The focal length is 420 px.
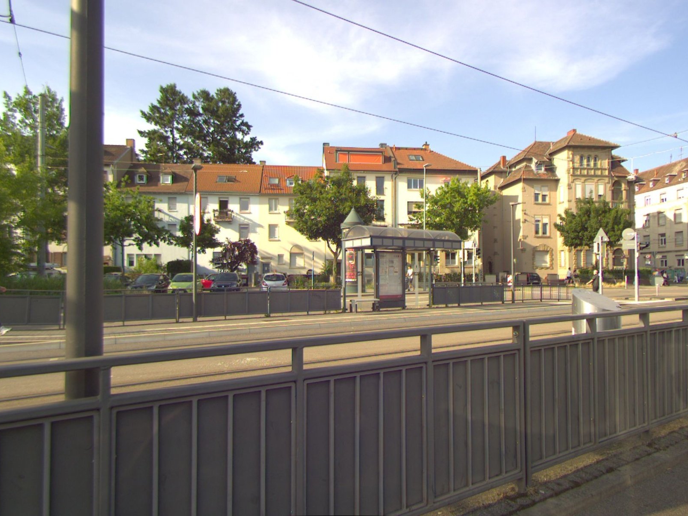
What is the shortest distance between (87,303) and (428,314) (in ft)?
32.8

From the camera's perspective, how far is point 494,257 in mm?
56282

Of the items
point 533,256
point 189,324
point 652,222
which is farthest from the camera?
point 652,222

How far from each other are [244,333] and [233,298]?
333 cm

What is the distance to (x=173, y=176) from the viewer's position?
4857 cm

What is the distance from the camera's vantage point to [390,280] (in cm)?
1671

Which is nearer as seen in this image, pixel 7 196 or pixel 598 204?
pixel 7 196

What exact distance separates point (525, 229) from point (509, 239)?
284cm

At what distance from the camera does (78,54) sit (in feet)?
4.42

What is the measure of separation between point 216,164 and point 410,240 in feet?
137

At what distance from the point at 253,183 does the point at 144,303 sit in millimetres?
38038

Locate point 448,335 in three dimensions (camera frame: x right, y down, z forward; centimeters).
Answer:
(241, 173, 979)

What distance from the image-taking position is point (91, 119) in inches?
57.1

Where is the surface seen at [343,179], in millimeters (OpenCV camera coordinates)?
(-22, -6882, 38651)

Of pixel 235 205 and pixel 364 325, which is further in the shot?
pixel 235 205

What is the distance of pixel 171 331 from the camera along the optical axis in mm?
9791

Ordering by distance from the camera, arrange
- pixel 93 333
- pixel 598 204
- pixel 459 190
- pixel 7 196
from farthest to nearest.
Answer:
pixel 598 204
pixel 459 190
pixel 7 196
pixel 93 333

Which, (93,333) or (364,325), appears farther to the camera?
(364,325)

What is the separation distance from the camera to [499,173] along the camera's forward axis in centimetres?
5669

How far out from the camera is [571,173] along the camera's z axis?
164ft

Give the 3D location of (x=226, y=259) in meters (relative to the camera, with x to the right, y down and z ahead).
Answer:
(-11.51, 0.10, 41.42)

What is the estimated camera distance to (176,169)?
50040 millimetres

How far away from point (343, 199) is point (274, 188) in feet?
48.5
